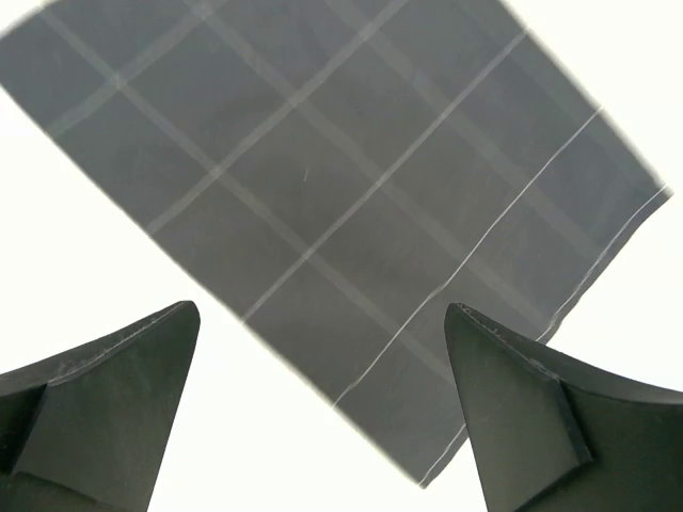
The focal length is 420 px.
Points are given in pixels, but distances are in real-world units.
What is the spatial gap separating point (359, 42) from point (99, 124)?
21.5 centimetres

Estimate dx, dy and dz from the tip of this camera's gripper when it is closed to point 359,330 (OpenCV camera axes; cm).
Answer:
(2.3, 3.7, 18.5)

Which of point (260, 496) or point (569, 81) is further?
point (569, 81)

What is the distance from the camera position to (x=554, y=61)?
0.377 metres

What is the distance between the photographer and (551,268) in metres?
0.368

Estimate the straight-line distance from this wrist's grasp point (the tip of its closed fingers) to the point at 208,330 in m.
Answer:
0.194

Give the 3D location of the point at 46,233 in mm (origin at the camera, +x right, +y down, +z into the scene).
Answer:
(-211, -22, 299)

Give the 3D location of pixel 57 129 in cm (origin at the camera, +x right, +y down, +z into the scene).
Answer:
(-20.5, -9.7, 30.1)

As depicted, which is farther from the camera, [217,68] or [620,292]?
[620,292]

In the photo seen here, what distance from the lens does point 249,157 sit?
1.067 feet

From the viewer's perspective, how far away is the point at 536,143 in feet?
1.219

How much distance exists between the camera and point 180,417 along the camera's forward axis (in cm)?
31.2

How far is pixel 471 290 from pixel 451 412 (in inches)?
4.04

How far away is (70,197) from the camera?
0.303m

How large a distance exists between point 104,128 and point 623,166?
450mm

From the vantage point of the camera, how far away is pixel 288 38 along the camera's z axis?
0.335 m

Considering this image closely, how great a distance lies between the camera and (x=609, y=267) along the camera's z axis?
0.384 m

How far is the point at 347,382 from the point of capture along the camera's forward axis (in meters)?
0.331

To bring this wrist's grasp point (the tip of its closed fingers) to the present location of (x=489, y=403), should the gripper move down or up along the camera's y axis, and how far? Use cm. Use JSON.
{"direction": "down", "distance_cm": 2.0}

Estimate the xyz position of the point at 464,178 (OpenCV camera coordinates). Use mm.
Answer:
(110, -72, 358)

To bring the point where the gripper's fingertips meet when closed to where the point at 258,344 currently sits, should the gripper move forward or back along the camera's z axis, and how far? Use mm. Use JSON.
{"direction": "forward", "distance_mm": 175}

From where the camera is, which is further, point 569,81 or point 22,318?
point 569,81

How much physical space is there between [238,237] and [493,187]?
221mm

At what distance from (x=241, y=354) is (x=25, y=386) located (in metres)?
0.256
